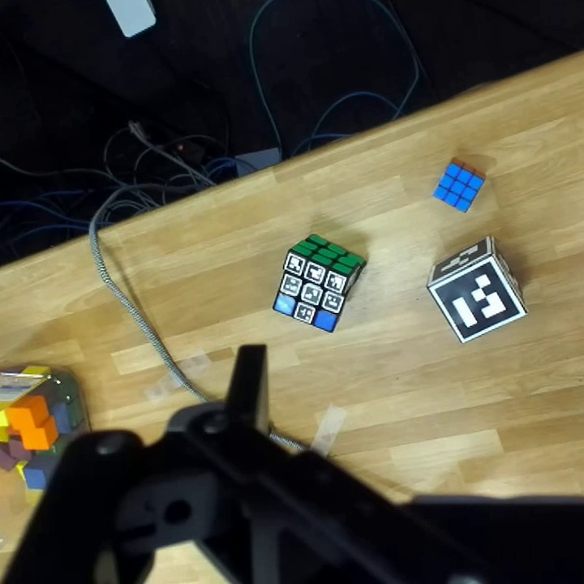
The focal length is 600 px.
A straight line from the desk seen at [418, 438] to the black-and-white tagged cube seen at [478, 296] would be 18.3 cm long.
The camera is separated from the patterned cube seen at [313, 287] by 48.9 cm.
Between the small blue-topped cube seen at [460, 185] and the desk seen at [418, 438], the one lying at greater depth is the desk.
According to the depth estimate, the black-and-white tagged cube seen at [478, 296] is 46.3 cm from the camera.
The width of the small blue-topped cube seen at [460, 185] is 3.1 cm.
